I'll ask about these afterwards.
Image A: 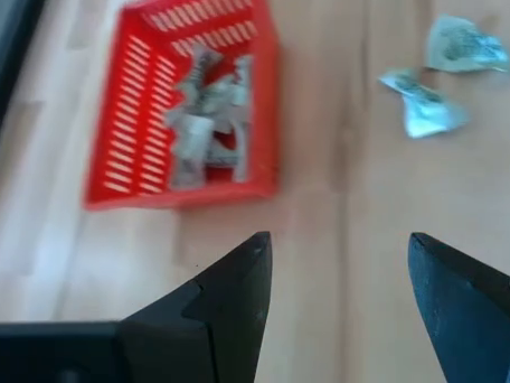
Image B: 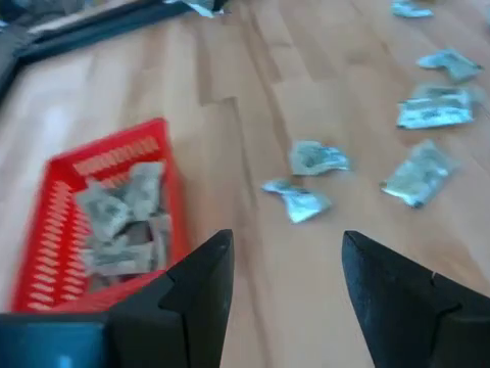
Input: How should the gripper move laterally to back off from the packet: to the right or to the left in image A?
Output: left
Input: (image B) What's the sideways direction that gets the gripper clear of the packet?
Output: left
